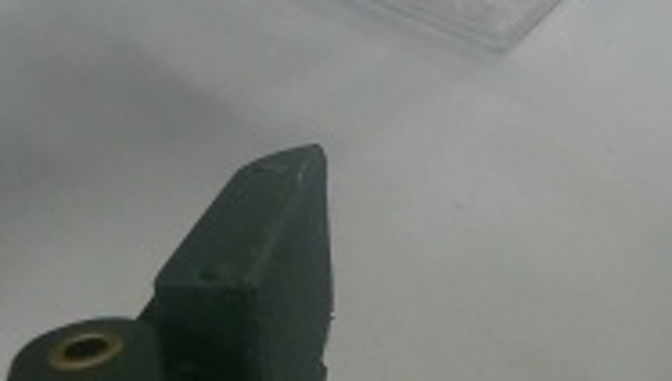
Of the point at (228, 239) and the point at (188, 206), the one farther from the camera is the point at (188, 206).
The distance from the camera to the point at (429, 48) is 270 millimetres.
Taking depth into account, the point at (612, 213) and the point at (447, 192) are 48 millimetres apart.
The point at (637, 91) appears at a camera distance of 237 millimetres.
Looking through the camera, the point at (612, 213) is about 209 millimetres away.
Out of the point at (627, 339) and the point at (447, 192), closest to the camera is the point at (627, 339).
